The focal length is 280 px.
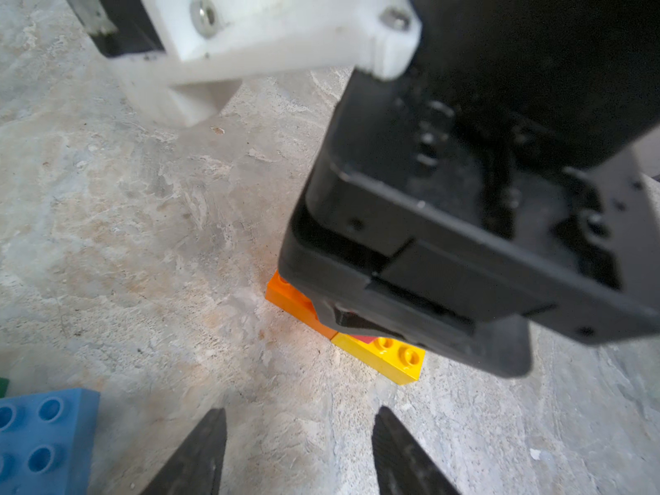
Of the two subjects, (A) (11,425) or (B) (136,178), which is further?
(B) (136,178)

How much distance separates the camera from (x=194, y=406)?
0.126 meters

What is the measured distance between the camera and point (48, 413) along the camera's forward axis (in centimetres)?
10.2

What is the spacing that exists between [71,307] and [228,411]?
98mm

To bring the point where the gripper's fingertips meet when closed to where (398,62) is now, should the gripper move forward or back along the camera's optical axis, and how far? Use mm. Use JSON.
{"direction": "back", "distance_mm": 40}

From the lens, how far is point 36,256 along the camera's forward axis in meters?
0.138

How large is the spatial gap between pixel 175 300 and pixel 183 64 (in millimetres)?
120

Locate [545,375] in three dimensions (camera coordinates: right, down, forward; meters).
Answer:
(0.142, 0.080, 0.197)

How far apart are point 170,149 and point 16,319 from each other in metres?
0.134

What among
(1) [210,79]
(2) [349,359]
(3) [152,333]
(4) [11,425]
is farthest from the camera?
(2) [349,359]

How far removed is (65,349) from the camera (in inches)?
4.79

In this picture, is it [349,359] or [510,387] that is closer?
[349,359]

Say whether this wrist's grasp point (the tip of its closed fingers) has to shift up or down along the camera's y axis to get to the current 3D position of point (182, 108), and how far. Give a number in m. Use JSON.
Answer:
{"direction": "up", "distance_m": 0.092}

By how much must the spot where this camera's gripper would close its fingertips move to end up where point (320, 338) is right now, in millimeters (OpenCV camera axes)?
(4, -4, 69)

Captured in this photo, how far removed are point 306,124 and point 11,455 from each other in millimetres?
263

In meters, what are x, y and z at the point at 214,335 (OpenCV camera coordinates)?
(-0.064, 0.045, 0.144)

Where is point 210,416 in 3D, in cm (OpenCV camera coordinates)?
(-3.7, 4.9, 8.1)

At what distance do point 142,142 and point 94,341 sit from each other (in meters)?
0.139

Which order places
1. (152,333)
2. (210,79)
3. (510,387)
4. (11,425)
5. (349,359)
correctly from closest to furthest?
(210,79), (11,425), (152,333), (349,359), (510,387)

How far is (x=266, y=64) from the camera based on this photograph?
6.1 centimetres

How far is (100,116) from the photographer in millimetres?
197

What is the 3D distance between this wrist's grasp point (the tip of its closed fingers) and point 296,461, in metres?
0.054

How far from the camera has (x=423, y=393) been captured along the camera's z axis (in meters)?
0.163

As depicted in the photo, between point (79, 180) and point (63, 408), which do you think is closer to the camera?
point (63, 408)

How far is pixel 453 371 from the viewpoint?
176 millimetres

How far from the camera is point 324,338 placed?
0.532 ft

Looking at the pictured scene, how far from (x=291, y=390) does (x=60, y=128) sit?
234 millimetres
